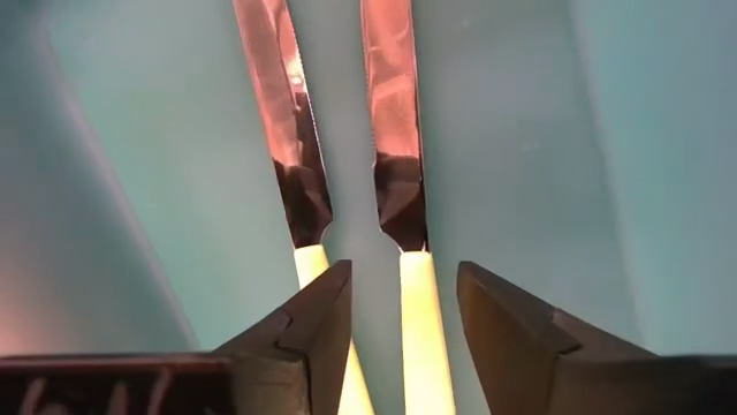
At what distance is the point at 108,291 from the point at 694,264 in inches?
8.39

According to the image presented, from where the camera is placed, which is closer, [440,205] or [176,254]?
[440,205]

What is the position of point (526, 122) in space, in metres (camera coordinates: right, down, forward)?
(0.046, -0.026, 0.109)

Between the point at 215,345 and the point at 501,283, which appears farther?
the point at 215,345

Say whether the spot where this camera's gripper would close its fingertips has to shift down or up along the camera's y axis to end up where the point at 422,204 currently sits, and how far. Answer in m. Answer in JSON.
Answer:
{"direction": "up", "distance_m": 0.021}

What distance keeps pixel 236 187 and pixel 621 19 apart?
0.13 m

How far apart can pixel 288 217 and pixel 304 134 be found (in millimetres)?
30

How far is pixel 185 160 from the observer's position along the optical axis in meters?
0.14

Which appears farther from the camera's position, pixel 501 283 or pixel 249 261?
pixel 249 261

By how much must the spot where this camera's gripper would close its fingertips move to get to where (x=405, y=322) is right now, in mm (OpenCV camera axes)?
(2, 19, 19)

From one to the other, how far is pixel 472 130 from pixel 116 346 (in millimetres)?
171

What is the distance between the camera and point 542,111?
108mm

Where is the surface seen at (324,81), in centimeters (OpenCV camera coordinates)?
(-1.5, -4.2, 12.0)

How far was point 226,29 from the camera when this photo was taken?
0.12 m

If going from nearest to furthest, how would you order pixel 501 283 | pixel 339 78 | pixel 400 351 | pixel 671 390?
pixel 671 390, pixel 501 283, pixel 339 78, pixel 400 351

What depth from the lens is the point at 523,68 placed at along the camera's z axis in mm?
106

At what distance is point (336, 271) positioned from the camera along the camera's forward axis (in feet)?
0.32

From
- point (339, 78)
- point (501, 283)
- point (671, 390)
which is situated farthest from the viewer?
point (339, 78)

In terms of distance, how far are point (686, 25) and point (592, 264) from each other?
0.226 ft

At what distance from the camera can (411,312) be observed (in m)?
0.13

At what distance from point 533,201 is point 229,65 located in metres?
0.11

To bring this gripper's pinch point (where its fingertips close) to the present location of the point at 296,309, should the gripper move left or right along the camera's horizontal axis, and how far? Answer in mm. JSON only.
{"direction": "left", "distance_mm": 25}

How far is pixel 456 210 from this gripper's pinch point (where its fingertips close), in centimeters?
2.9

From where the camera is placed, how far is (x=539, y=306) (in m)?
0.08

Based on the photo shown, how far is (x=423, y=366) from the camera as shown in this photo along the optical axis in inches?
5.11

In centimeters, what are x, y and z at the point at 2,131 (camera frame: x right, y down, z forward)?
(-13.5, -2.9, 13.6)

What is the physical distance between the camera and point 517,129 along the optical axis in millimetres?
111
